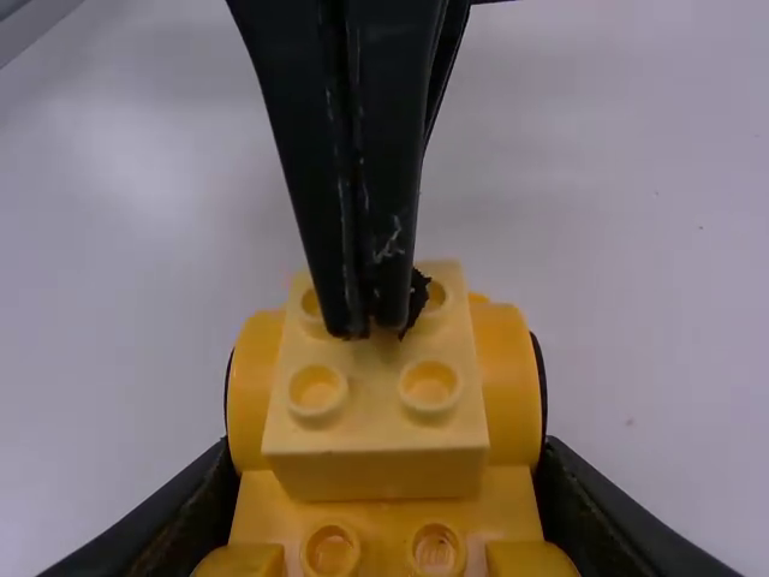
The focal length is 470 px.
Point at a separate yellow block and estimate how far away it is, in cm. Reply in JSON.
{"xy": [377, 417], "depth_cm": 6.9}
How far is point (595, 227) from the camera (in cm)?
14.9
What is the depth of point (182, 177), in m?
0.181
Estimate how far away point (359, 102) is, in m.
0.054
